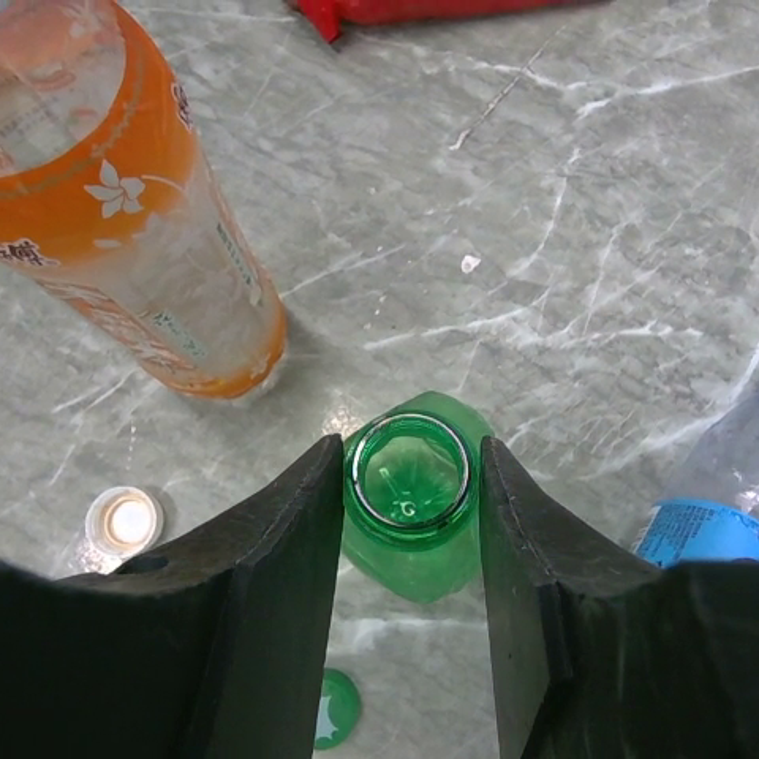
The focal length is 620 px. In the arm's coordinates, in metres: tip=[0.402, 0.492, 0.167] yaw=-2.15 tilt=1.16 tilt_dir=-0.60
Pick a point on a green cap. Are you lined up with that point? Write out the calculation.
Green cap: at (337, 718)
Where the gripper would land if lowered straight down: (409, 453)
Offset right in the image ≈ -0.031 m
Offset up in the image ≈ -0.090 m
Image right, in the arm's axes = (cos(yaw), sin(yaw)) = (cos(-2.15), sin(-2.15)) = (-0.547, -0.837)
Image up, in the arm's axes = (-sin(yaw), cos(yaw)) = (0.837, -0.547)
Move = offset right × image right + offset up × image up = -0.031 × (-0.547, -0.837) + (-0.090) × (0.837, -0.547) = (-0.058, 0.075) m
New position = tip + move = (0.402, 0.492) + (-0.058, 0.075) = (0.344, 0.567) m
Length of the move = √((-0.058)² + 0.075²) = 0.095 m
Lined up (within 0.02 m)? 0.095 ≥ 0.02, so no
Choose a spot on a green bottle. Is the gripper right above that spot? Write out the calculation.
Green bottle: at (411, 465)
Where the gripper would land if lowered straight down: (409, 453)
Offset right in the image ≈ 0.001 m
Offset up in the image ≈ -0.004 m
Image right, in the arm's axes = (cos(yaw), sin(yaw)) = (cos(-2.15), sin(-2.15)) = (-0.547, -0.837)
Image up, in the arm's axes = (-sin(yaw), cos(yaw)) = (0.837, -0.547)
Move = offset right × image right + offset up × image up = 0.001 × (-0.547, -0.837) + (-0.004) × (0.837, -0.547) = (-0.004, 0.001) m
New position = tip + move = (0.402, 0.492) + (-0.004, 0.001) = (0.398, 0.493) m
Length of the move = √((-0.004)² + 0.001²) = 0.004 m
Lined up (within 0.02 m)? 0.004 < 0.02, so yes
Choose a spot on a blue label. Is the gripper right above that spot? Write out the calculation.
Blue label: at (690, 530)
Where the gripper would land if lowered straight down: (409, 453)
Offset right in the image ≈ 0.105 m
Offset up in the image ≈ -0.015 m
Image right, in the arm's axes = (cos(yaw), sin(yaw)) = (cos(-2.15), sin(-2.15)) = (-0.547, -0.837)
Image up, in the arm's axes = (-sin(yaw), cos(yaw)) = (0.837, -0.547)
Move = offset right × image right + offset up × image up = 0.105 × (-0.547, -0.837) + (-0.015) × (0.837, -0.547) = (-0.070, -0.080) m
New position = tip + move = (0.402, 0.492) + (-0.070, -0.080) = (0.332, 0.412) m
Length of the move = √((-0.070)² + (-0.080)²) = 0.106 m
Lined up (within 0.02 m)? 0.106 ≥ 0.02, so no
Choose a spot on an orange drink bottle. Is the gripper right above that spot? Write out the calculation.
Orange drink bottle: at (60, 162)
Where the gripper would land if lowered straight down: (409, 453)
Offset right in the image ≈ -0.071 m
Offset up in the image ≈ 0.054 m
Image right, in the arm's axes = (cos(yaw), sin(yaw)) = (cos(-2.15), sin(-2.15)) = (-0.547, -0.837)
Image up, in the arm's axes = (-sin(yaw), cos(yaw)) = (0.837, -0.547)
Move = offset right × image right + offset up × image up = -0.071 × (-0.547, -0.837) + 0.054 × (0.837, -0.547) = (0.084, 0.030) m
New position = tip + move = (0.402, 0.492) + (0.084, 0.030) = (0.486, 0.522) m
Length of the move = √(0.084² + 0.030²) = 0.089 m
Lined up (within 0.02 m)? 0.089 ≥ 0.02, so no
